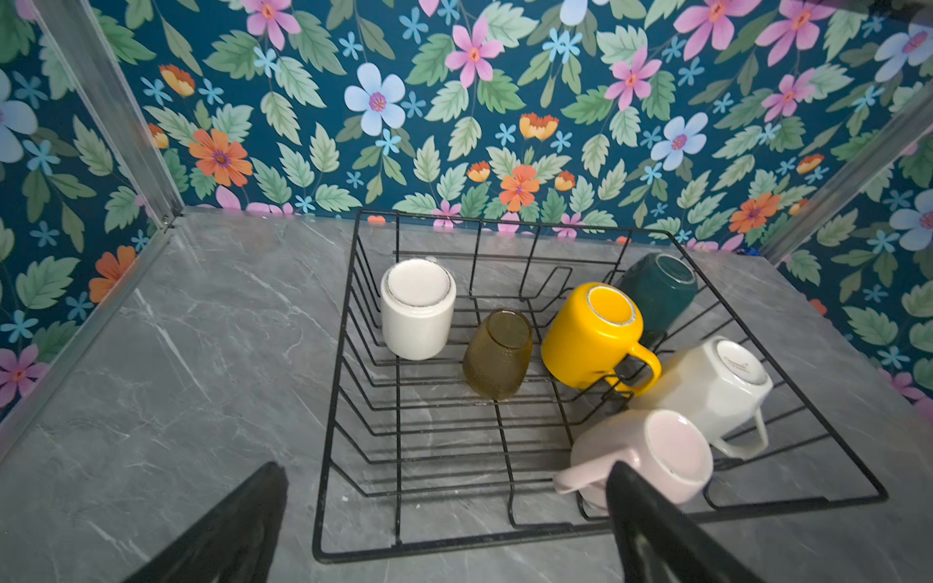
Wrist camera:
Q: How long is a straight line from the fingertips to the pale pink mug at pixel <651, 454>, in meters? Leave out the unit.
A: 0.220
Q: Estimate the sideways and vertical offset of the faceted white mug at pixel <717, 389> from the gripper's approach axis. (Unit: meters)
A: 0.240 right / 0.116 down
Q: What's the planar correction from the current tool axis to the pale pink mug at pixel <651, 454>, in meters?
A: 0.150 right / 0.123 down
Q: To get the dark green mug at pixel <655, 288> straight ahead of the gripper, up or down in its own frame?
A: down
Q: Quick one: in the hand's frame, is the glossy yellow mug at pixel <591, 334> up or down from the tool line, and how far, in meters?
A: 0.096 down
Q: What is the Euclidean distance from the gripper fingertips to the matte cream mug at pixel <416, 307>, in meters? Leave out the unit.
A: 0.243
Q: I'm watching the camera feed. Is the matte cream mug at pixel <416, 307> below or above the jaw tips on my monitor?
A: Above
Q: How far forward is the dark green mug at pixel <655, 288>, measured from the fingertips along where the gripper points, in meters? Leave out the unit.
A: 0.274
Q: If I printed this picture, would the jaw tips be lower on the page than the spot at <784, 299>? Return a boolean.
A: True
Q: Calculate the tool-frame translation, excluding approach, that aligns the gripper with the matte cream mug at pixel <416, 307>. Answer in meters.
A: 0.036 left / 0.074 down
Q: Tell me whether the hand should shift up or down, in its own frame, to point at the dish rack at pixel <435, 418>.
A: down
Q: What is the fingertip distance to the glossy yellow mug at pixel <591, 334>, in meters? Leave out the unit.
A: 0.276
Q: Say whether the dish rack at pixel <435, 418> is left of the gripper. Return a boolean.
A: True
